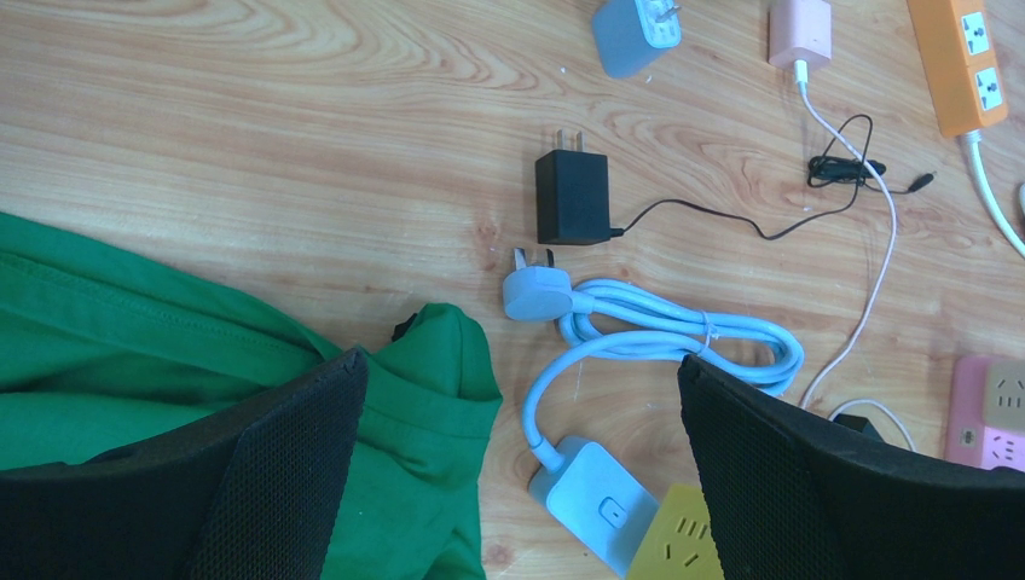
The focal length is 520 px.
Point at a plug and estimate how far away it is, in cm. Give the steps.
Location: (635, 24)
Edges: (596, 39), (681, 39)
Span in the image = 681 - 596 = 85 px
True span: about 5.1 cm
Depth = focal length * true span / span in the image = 520 * 5.1 / 85 = 31.2 cm
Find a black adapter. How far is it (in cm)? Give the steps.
Location: (571, 172)
Edges: (571, 150), (574, 244)
Span in the image = sqrt((574 - 571)^2 + (244 - 150)^2) = 94 px
True span: about 5.1 cm
Depth = focal length * true span / span in the image = 520 * 5.1 / 94 = 28.2 cm
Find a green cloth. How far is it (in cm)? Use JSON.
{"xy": [140, 347], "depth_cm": 20.7}
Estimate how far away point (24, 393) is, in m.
0.187
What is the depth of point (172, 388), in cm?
21.3
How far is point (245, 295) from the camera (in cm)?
22.8
